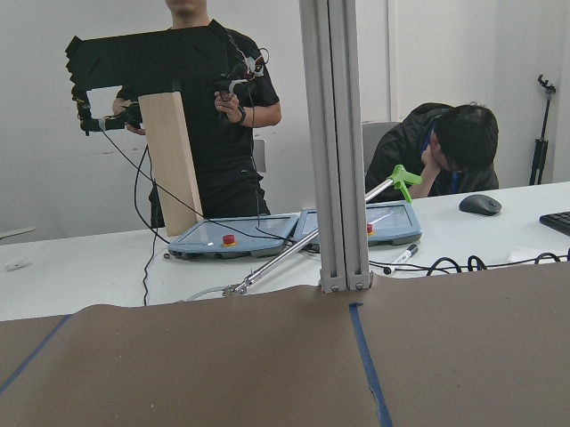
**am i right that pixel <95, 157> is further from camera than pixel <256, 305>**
yes

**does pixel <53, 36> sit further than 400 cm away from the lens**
no

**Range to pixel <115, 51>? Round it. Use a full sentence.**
The distance from the camera to pixel <115, 51> is 105 cm.

